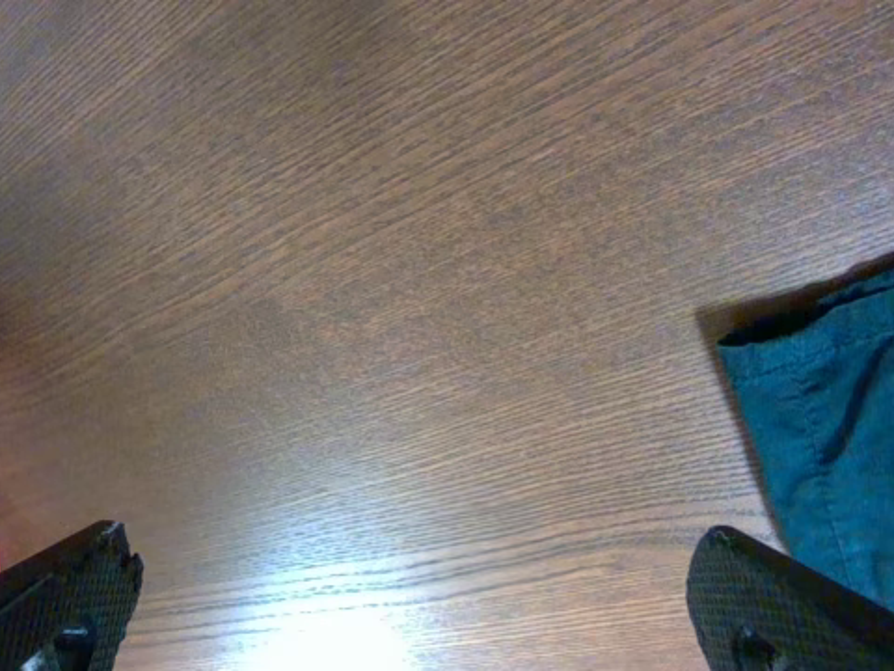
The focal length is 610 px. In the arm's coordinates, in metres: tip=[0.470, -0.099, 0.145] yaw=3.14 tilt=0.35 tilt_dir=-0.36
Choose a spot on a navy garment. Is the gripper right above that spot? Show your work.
Navy garment: pixel (891, 429)
Going straight down, the gripper lands at: (541, 310)
Offset right in the image: about 0.118 m
Offset up in the image: about -0.029 m
Image right, in the arm's axes = (cos(yaw), sin(yaw)) = (cos(3.14), sin(3.14)) = (-1.000, 0.002)
Image up, in the arm's axes = (-sin(yaw), cos(yaw)) = (-0.002, -1.000)
Move = offset right * image right + offset up * image up = 0.118 * (-1.000, 0.002) + (-0.029) * (-0.002, -1.000) = (-0.118, 0.029) m
Target = tip + move = (0.470, -0.099) + (-0.118, 0.029) = (0.352, -0.070) m
Length of the move = sqrt((-0.118)^2 + 0.029^2) = 0.122 m
Lined up (within 0.02 m)? 0.122 >= 0.02, so no
